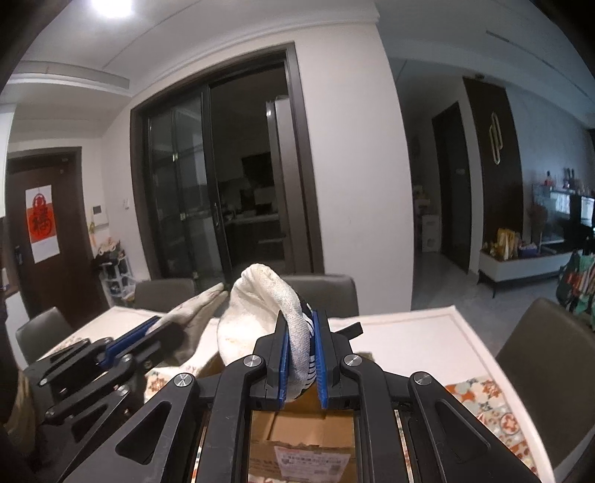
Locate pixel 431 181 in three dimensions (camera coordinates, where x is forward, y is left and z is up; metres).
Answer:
(3.028, -2.045, 1.170)

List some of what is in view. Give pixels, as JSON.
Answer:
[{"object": "pouch", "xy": [193, 320]}]

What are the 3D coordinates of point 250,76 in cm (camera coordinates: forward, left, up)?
(141.6, 41.1, 146.3)

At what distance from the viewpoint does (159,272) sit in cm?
184.6

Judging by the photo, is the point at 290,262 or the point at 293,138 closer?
the point at 293,138

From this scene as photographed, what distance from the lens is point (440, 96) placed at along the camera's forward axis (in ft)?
6.681

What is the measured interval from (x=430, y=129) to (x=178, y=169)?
3430 mm

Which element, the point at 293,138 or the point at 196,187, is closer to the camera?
the point at 293,138

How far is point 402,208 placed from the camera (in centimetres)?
127.6

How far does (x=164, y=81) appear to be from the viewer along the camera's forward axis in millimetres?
1226

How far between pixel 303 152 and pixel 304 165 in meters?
0.085

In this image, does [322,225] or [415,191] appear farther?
[415,191]

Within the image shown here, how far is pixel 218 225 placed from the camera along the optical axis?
1597mm

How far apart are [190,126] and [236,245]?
229.7 cm

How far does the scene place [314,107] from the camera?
1.186 m

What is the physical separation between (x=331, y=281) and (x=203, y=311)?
0.550m

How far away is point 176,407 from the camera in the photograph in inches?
1.96

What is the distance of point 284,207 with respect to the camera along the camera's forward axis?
1.641 m
